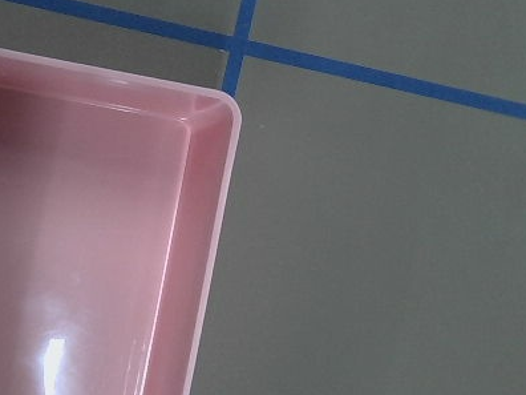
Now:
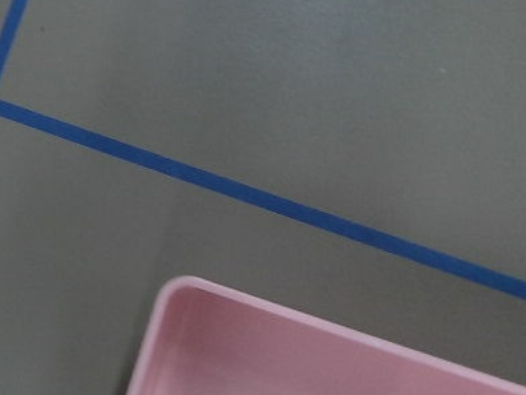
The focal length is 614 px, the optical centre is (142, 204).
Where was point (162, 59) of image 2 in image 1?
out of view
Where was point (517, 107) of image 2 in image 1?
out of view
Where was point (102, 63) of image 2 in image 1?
out of view
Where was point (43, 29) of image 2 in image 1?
out of view
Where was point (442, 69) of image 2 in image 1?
out of view
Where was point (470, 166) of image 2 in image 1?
out of view
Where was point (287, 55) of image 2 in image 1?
out of view
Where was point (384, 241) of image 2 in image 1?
out of view
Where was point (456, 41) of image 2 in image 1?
out of view
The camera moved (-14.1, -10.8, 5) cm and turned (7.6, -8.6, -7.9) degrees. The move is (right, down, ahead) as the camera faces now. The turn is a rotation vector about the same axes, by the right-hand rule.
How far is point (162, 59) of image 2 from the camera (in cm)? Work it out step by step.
Match in image 1: out of view, so can't triangulate
Estimated depth ≈ 39.2 cm
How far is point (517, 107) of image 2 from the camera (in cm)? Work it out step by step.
Match in image 1: out of view, so can't triangulate
Estimated depth ≈ 37.1 cm
